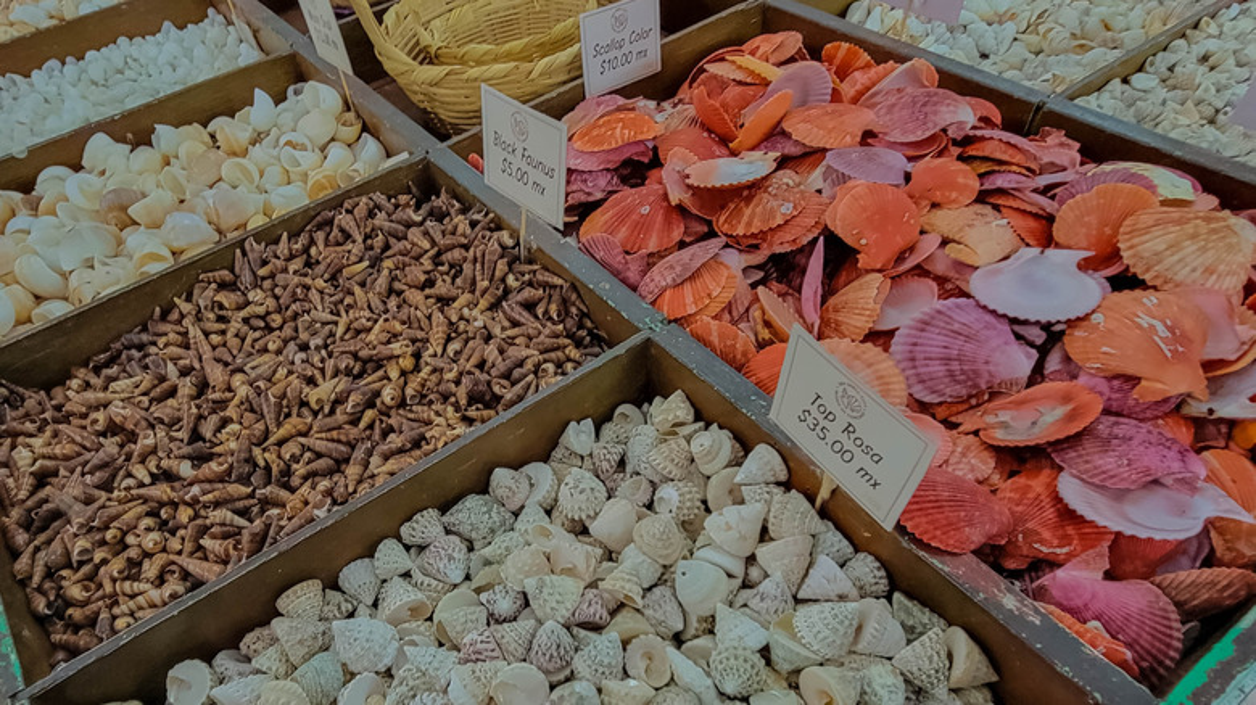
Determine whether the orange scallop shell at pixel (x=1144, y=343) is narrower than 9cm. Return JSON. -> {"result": true}
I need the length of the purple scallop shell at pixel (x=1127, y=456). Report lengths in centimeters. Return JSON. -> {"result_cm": 6.5}
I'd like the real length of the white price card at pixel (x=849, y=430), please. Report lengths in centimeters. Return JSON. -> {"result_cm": 7.1}
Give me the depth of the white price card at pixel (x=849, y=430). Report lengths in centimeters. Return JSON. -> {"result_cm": 36.6}
